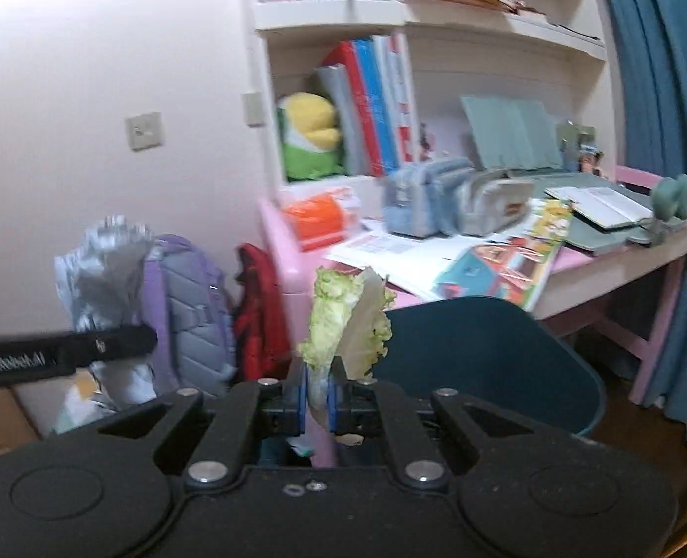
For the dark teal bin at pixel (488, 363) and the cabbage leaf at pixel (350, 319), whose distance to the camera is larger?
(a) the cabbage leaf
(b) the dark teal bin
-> b
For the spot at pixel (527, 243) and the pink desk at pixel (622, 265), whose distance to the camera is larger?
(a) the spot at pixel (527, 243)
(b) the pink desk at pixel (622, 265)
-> b
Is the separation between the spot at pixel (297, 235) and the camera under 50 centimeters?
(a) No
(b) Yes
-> a
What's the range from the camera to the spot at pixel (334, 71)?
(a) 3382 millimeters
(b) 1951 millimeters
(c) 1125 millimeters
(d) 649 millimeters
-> d
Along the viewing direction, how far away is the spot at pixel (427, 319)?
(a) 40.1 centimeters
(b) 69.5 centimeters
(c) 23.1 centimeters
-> a
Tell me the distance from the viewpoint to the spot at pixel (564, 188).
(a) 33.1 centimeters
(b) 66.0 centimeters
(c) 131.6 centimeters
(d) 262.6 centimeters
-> b
